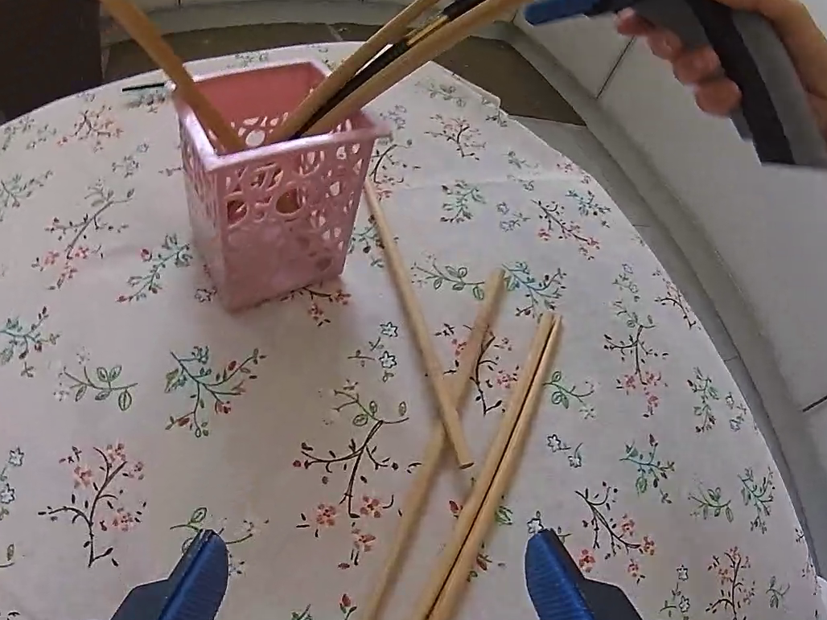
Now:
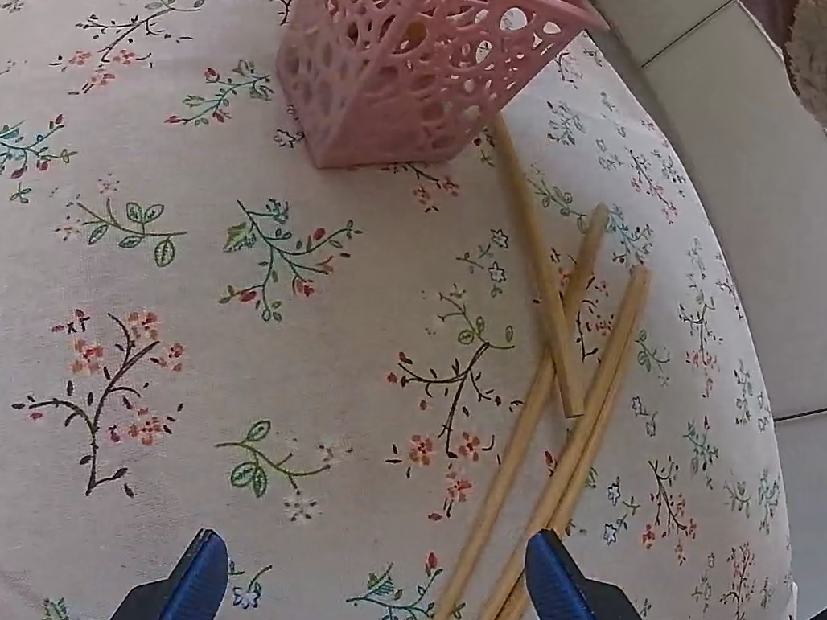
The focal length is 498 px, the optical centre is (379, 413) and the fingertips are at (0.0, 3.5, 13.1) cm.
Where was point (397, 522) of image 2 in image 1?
[310, 572]
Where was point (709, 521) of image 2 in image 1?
[671, 535]
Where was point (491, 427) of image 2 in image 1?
[390, 488]
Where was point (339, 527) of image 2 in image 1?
[263, 578]
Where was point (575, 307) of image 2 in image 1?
[472, 370]
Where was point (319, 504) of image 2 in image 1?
[247, 563]
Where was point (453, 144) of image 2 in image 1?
[333, 262]
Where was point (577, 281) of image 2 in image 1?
[473, 345]
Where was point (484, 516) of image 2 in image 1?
[390, 561]
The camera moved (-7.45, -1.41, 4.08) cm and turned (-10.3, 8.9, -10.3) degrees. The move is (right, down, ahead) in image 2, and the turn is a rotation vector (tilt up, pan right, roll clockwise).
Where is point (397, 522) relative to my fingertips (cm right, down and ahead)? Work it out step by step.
Same point in image 1: (310, 572)
Lens distortion: small
With the camera's turn undone = (310, 572) rotated by (10.3, -8.9, 10.3) degrees = (213, 460)
Parallax in x = 213 − 397 = -184 px
Pixels from centre = 213 − 379 = -166 px
Depth = (focal length × move right − pixels from centre × move ahead) / parallax = (498 × (-7.45) − (-166) × 4.08) / (-184) = (-3710.1 − (-677.28)) / (-184) = -3032.82 / (-184) = 16.5 cm
Right of the camera = (x − centre x) × depth / focal length = (397 − 379) × 16.5 / 498 = 0.6 cm
Down from the camera = (y − centre y) × depth / focal length = (522 − 413) × 16.5 / 498 = 3.6 cm
From the fingertips = (right, down, depth) − fingertips = (0.6, 3.6, 16.5) − (0.0, 3.5, 13.1) = (0.6, 0.1, 3.4) cm
Is that point where the fingertips would close? no
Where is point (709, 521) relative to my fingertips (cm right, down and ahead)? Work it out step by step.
Same point in image 1: (671, 535)
Lens distortion: too large to triangulate
Depth by eye ≈ 23.8 cm
Right of the camera ≈ 19.2 cm
Down from the camera ≈ 6.3 cm
From the fingertips = (right, down, depth) − fingertips = (19.2, 6.3, 23.8) − (0.0, 3.5, 13.1) = (19.2, 2.8, 10.7) cm
Is that point where the fingertips would close? no
